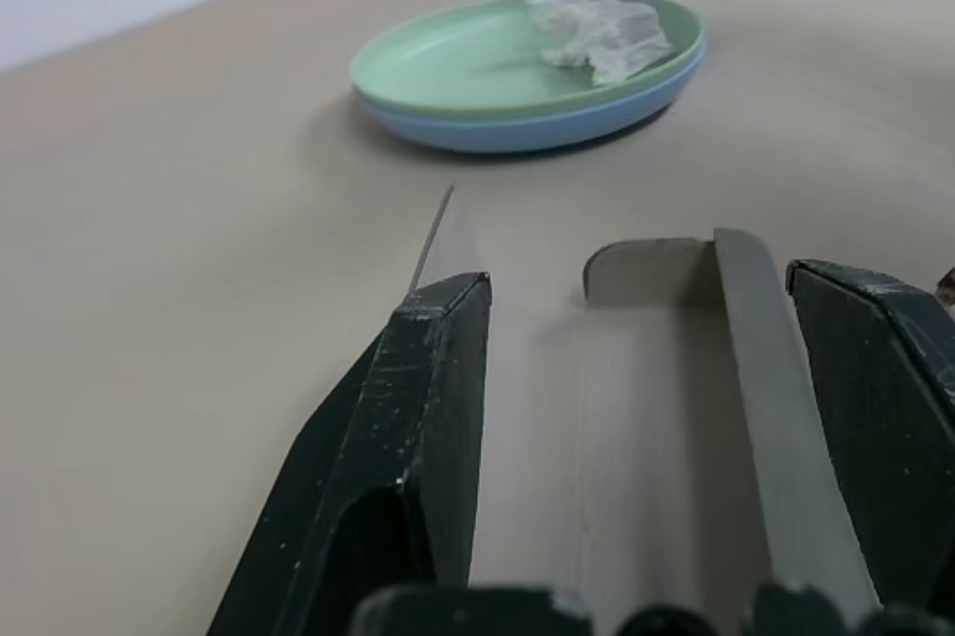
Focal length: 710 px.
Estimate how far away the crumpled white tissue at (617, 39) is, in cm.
41.6
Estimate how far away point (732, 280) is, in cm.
19.9
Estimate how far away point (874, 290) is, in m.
0.08
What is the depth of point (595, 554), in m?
0.16
